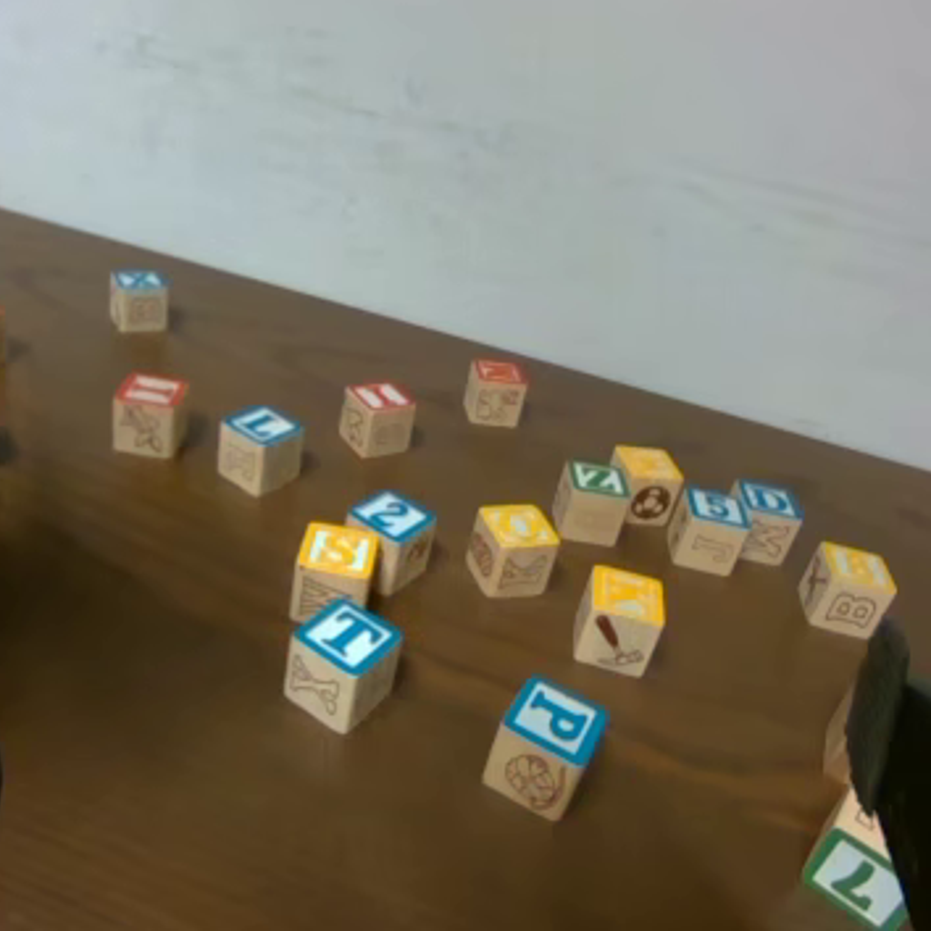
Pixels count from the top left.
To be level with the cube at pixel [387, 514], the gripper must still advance 257 mm.
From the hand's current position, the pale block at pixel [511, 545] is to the right.
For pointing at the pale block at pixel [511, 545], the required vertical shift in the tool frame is down.
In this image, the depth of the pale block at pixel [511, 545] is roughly 374 mm.
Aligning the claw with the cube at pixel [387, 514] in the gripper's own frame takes 15 mm left and 107 mm down.
